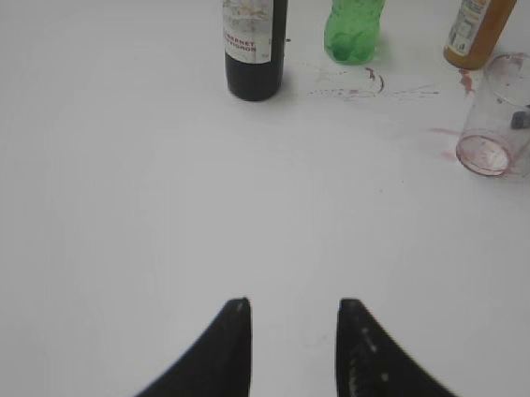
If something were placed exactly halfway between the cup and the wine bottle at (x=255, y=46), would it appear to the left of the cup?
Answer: yes
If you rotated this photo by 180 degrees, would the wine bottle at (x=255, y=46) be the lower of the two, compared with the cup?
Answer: yes
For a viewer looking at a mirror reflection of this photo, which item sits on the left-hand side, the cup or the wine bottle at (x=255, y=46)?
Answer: the cup
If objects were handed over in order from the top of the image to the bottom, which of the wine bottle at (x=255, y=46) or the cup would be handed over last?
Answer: the cup
